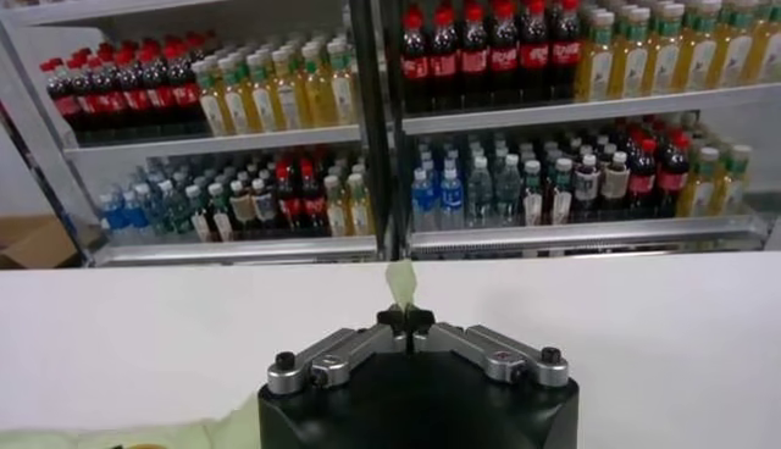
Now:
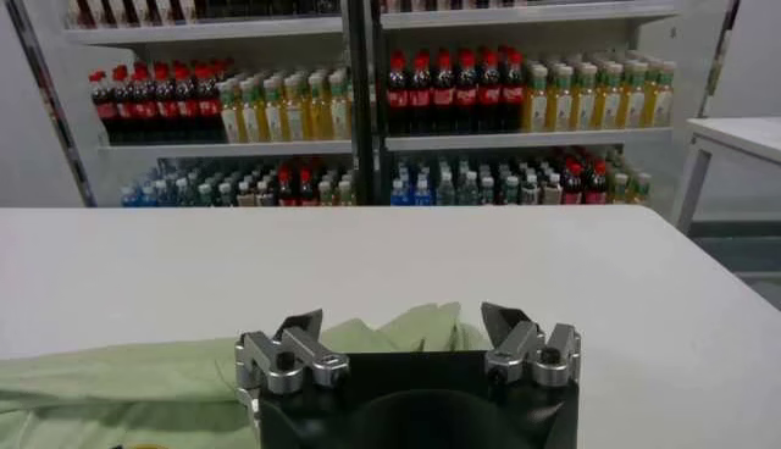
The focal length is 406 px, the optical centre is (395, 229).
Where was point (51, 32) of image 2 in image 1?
out of view
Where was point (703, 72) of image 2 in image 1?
out of view
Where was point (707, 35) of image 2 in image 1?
out of view
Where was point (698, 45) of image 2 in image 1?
out of view
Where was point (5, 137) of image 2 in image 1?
out of view
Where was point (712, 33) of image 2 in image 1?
out of view
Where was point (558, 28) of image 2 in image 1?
out of view
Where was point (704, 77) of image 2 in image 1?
out of view
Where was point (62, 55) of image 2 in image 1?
out of view
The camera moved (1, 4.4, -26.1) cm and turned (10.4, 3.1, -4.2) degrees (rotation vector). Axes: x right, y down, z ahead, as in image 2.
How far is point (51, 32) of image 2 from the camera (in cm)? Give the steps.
Match in image 1: out of view, so can't triangulate
Estimated depth: about 123.9 cm
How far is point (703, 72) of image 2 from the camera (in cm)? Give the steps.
Match in image 1: out of view, so can't triangulate
Estimated depth: about 111.6 cm
